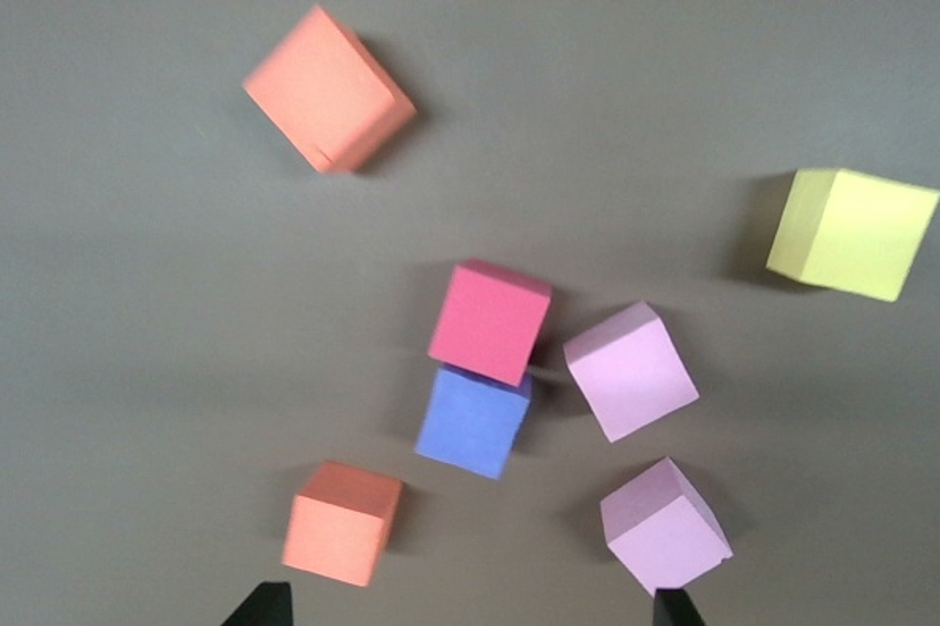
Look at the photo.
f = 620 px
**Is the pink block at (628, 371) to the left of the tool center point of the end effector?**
no

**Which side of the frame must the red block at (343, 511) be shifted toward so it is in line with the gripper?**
right

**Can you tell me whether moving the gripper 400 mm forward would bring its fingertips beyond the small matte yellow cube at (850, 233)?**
yes

